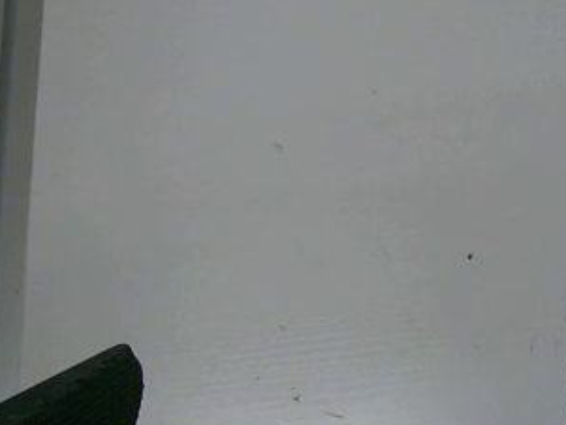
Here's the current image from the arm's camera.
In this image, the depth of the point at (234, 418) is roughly 40 cm.
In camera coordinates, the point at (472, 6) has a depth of 49 cm.
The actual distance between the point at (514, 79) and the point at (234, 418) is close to 27 cm.
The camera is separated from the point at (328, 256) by 43 cm.
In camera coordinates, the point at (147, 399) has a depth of 41 cm.
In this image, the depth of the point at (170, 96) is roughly 49 cm.
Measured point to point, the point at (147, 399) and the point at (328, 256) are 13 cm apart.
